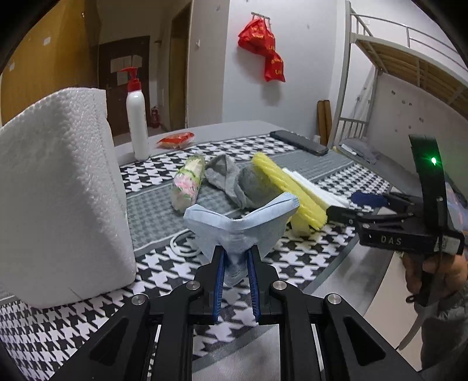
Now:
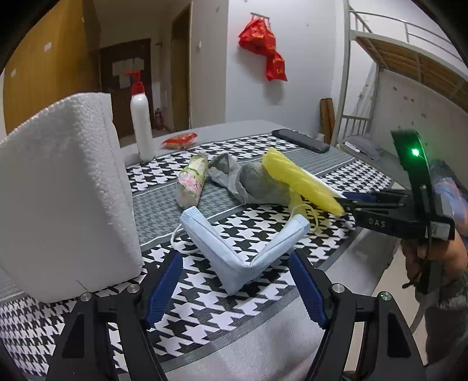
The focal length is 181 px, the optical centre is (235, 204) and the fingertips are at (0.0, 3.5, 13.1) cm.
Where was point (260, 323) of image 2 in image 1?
[259, 335]
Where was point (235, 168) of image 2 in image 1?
[233, 170]
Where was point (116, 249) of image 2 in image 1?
[108, 256]
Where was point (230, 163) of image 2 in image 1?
[228, 165]
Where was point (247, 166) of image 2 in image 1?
[246, 169]
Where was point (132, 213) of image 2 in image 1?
[125, 216]
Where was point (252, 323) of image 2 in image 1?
[251, 334]
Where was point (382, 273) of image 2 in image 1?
[379, 286]
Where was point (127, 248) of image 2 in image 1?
[119, 256]
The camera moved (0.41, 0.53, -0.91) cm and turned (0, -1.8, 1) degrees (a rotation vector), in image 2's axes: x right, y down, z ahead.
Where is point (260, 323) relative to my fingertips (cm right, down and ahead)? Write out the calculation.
In image 1: (259, 335)
Lens distortion: too large to triangulate
Depth ≈ 12.4 cm
Right of the camera ≈ 2.1 cm
Down from the camera ≈ 9.9 cm
Offset = (right, down, depth) − fingertips = (2.1, 9.9, 12.4) − (0.0, 3.5, 13.1) = (2.1, 6.4, -0.7) cm
Between the fingers? no
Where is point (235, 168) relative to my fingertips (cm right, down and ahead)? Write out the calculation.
In image 1: (233, 170)
Lens distortion: small
Without the rotation = (233, 170) rotated by (0, 1.8, -1) degrees = (238, 170)
Disparity in x = 238 − 235 = 3 px, too small to triangulate
Depth ≈ 27.5 cm
Right of the camera = (x − centre x) × depth ÷ focal length = (235 − 235) × 27.5 ÷ 181 = 0.0 cm
Down from the camera = (y − centre y) × depth ÷ focal length = (168 − 204) × 27.5 ÷ 181 = -5.5 cm
Offset = (right, down, depth) − fingertips = (0.0, -5.5, 27.5) − (0.0, 3.5, 13.1) = (0.0, -9.0, 14.4) cm
Between the fingers? no
